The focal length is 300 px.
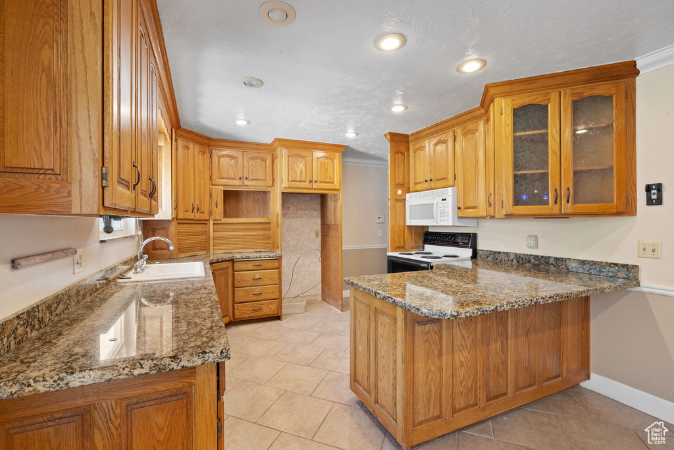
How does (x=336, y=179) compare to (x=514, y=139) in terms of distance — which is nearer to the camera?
(x=514, y=139)

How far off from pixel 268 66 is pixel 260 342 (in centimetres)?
253

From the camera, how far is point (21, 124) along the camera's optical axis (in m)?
0.69

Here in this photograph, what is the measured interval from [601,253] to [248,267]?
3316 mm

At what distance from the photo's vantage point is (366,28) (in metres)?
1.60

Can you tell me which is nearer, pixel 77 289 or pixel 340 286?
pixel 77 289

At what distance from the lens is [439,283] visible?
183 centimetres

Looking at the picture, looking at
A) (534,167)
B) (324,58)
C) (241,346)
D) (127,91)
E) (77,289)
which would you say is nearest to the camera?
(127,91)

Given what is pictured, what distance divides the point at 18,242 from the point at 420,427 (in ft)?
6.14

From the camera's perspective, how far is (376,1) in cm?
141

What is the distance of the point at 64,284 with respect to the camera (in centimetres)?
126

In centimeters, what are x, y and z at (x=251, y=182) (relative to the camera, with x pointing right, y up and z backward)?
(-111, 56, -388)

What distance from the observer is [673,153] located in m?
1.83

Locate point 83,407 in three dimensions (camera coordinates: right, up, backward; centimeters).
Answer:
(-68, -49, -80)

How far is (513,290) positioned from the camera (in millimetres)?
1621

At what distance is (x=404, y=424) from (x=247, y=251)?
2.95 m

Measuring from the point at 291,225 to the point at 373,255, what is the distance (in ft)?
4.73

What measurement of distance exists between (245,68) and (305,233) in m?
2.83

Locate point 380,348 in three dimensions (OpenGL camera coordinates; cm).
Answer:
(25, -71, -172)

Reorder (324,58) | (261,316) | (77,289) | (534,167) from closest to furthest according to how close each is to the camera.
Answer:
(77,289) < (324,58) < (534,167) < (261,316)

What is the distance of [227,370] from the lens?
248cm

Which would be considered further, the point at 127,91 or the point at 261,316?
the point at 261,316

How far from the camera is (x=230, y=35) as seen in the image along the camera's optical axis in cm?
168
